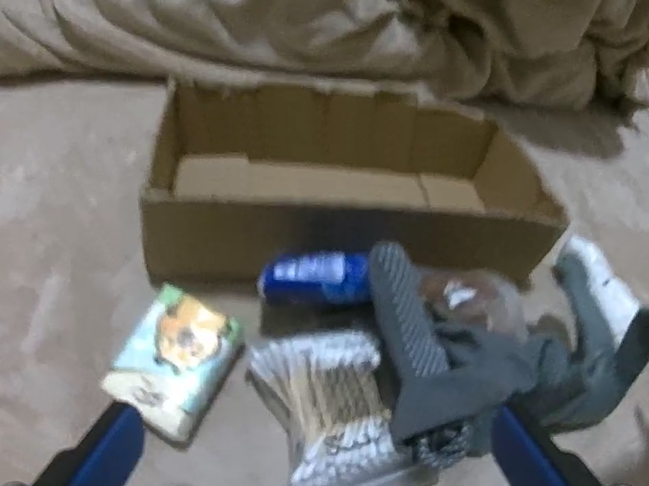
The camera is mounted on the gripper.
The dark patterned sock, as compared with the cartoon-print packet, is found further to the right in the image.
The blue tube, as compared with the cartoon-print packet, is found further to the right in the image.
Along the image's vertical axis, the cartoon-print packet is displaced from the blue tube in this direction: down.
